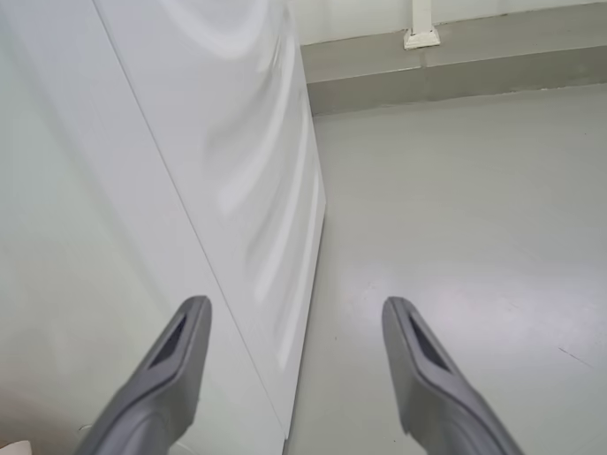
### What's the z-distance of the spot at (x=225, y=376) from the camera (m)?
0.270 m

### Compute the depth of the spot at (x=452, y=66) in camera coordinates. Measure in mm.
851 mm

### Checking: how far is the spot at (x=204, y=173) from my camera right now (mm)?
253 mm

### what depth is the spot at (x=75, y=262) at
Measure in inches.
7.4 in

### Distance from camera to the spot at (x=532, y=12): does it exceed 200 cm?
no

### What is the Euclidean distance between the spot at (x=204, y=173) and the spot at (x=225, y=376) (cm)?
12.8 cm

